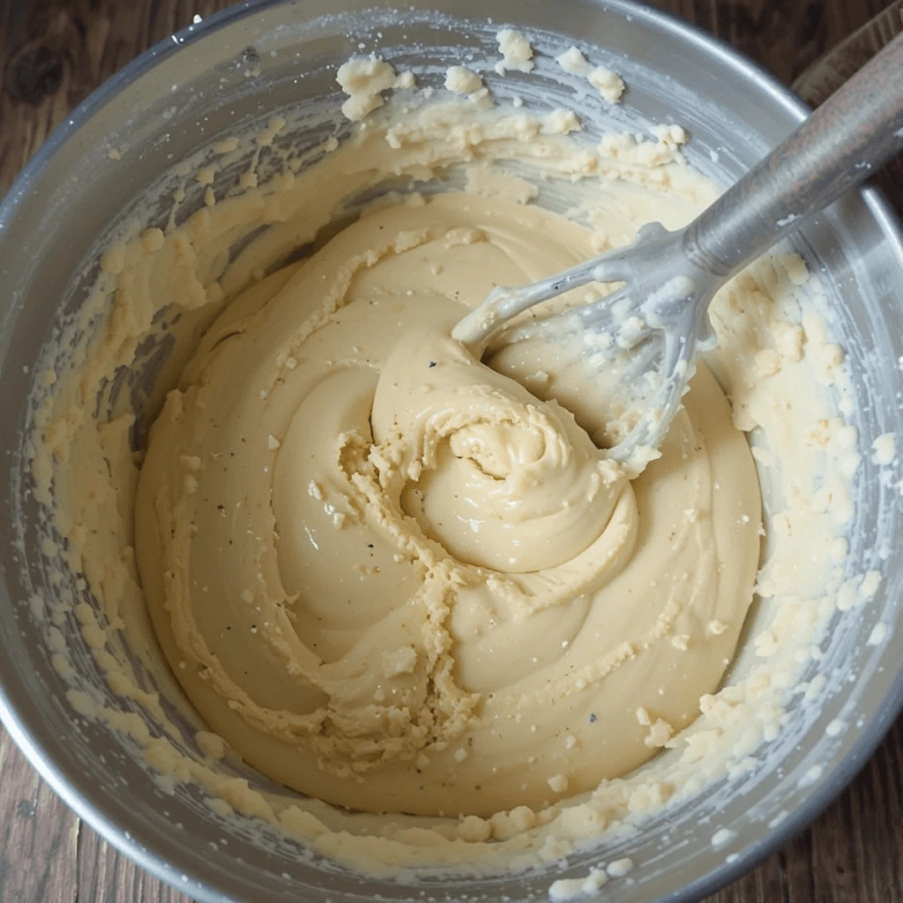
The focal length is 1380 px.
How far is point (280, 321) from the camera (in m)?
0.383
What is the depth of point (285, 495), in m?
0.364
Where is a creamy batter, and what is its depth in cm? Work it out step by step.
Location: (430, 496)
Edges: (102, 282), (779, 718)
Size in pixels = √((779 − 102)² + (718 − 282)²) = 805 px
Actual size ≈ 21.0 cm
Distance = focal length × actual size / size in pixels = 1380 × 21.0 / 805 = 36.0 cm
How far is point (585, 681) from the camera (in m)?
0.352
